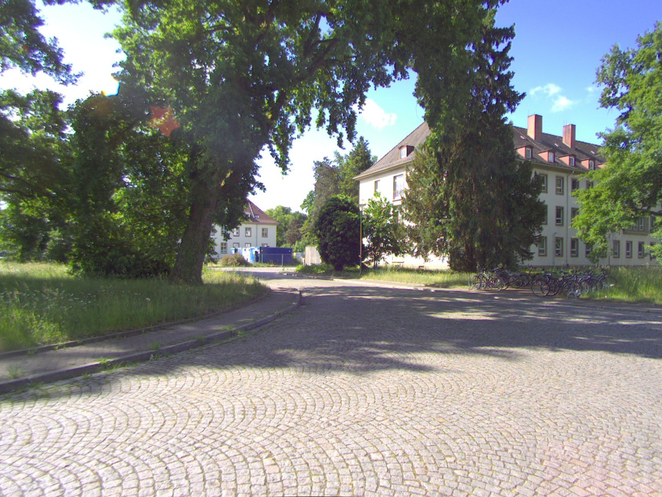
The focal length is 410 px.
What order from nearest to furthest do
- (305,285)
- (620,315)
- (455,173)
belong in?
(620,315)
(305,285)
(455,173)

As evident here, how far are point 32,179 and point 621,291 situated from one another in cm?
2828

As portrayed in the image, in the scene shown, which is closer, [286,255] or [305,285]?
[305,285]

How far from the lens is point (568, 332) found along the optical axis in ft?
27.2

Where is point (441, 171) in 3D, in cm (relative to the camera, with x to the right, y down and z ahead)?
(778, -521, 2913)

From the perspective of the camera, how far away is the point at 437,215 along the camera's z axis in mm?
28485

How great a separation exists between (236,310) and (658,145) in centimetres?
3154

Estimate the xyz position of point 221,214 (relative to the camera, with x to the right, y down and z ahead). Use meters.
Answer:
(-2.94, -0.87, 10.79)

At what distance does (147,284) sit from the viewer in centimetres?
1369

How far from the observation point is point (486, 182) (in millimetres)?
26976

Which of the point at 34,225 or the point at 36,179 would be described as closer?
the point at 36,179

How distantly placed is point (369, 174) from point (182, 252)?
39.4 meters

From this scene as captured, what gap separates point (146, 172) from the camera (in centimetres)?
1696

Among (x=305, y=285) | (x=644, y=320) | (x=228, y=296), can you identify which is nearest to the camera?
(x=644, y=320)

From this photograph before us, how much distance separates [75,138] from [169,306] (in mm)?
6087

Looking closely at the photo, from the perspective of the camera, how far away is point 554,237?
166 ft

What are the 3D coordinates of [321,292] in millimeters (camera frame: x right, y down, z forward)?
(-418, 1782, 17163)

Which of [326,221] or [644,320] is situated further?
[326,221]

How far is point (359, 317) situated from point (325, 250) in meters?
26.0

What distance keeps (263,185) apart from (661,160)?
3307 cm

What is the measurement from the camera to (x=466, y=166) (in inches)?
1044

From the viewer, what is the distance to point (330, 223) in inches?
1356

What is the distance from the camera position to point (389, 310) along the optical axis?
11.6m
